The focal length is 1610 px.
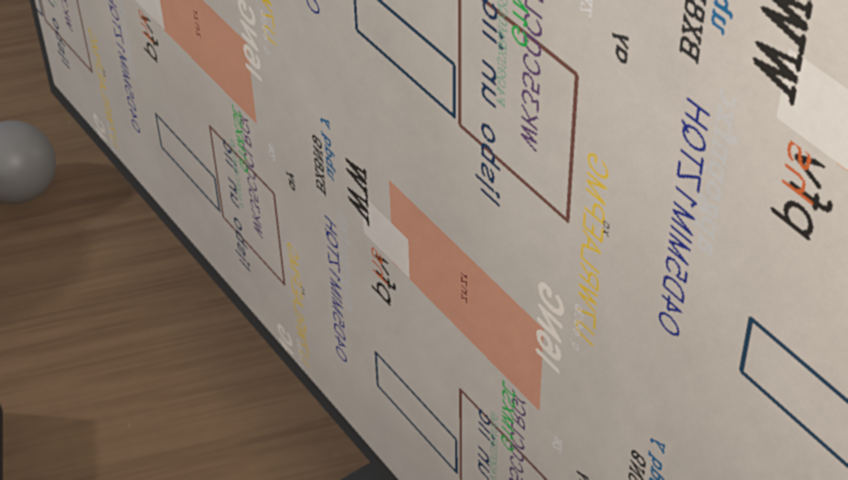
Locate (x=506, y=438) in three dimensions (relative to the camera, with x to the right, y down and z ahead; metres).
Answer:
(0.024, 0.057, 0.466)

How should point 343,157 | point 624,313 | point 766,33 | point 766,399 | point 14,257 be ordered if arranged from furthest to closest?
point 14,257 → point 343,157 → point 624,313 → point 766,399 → point 766,33

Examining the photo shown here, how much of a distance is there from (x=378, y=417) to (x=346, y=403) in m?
0.025

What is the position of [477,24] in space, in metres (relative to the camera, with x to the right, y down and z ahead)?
(0.012, -0.050, 0.376)

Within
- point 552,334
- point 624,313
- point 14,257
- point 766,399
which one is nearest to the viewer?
point 766,399

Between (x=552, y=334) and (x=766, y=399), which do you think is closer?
(x=766, y=399)

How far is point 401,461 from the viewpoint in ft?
1.801

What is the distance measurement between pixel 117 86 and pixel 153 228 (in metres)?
0.196

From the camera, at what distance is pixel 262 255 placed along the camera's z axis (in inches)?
22.75

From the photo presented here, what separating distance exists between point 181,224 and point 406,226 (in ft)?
0.678

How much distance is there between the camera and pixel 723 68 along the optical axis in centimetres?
30.5

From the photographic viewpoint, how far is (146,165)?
650 mm

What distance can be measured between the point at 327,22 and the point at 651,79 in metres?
0.142

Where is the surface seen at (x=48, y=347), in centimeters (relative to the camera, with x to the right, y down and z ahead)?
(-17.9, 5.1, 76.8)

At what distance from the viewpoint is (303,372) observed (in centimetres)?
59.8

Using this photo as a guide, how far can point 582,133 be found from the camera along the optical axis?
35.8 centimetres

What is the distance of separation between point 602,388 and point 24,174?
0.483 m

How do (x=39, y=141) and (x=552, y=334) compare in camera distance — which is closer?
(x=552, y=334)

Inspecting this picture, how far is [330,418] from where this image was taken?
735 millimetres

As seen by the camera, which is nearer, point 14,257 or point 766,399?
point 766,399

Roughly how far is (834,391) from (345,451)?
423 millimetres

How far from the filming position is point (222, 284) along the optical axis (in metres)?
0.636

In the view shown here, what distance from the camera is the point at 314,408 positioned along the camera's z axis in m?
0.739
